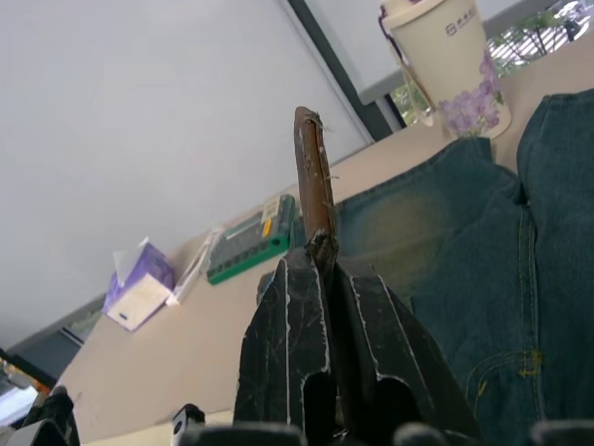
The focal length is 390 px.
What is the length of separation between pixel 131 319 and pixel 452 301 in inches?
19.55

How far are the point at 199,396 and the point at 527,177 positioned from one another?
37.5 centimetres

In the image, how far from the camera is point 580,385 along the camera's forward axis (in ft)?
0.677

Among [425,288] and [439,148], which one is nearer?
[425,288]

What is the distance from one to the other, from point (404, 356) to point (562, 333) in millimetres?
223

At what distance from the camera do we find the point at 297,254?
8.7 cm

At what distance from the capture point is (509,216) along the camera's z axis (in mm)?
306

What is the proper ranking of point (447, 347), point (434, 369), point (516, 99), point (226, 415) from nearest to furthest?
1. point (434, 369)
2. point (447, 347)
3. point (226, 415)
4. point (516, 99)

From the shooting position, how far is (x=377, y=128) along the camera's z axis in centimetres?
79.0

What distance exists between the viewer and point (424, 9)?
1.181ft

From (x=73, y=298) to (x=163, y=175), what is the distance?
1.829 ft

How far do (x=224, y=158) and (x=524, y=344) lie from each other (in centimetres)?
71.4

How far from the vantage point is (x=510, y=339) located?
247mm

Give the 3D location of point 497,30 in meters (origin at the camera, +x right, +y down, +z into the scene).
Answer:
(0.331, -0.316, 0.631)

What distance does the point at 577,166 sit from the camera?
1.020 feet

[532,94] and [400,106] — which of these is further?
[400,106]

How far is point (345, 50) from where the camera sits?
0.712 metres

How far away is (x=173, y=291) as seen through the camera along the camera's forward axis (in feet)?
1.996

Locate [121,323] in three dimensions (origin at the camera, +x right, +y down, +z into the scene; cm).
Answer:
(-27.2, 15.7, 60.2)

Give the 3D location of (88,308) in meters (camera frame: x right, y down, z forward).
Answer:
(-0.616, 0.254, 1.144)

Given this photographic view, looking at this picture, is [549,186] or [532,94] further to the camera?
[532,94]

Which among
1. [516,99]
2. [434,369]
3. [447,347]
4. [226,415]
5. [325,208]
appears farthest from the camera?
[516,99]

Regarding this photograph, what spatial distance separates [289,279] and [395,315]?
0.068 ft
